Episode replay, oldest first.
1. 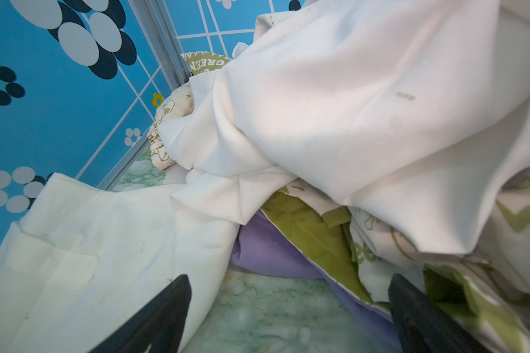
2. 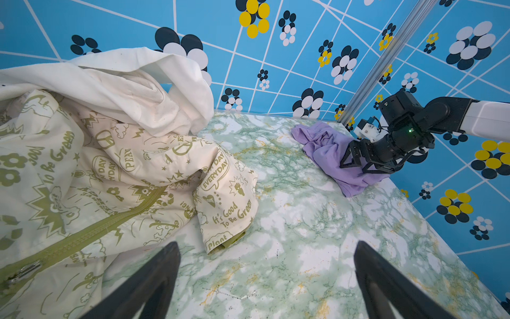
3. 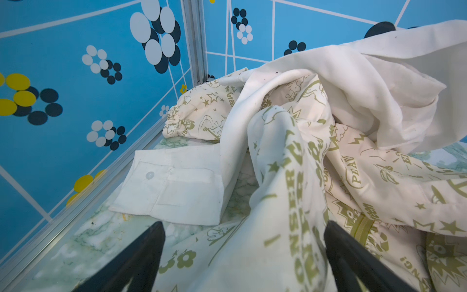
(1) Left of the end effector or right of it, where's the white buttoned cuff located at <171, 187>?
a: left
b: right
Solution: a
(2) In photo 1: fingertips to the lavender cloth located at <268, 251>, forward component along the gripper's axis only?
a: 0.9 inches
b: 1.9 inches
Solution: b
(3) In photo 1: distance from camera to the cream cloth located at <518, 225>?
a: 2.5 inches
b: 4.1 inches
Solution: a
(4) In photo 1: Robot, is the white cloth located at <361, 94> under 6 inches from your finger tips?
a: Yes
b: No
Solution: a
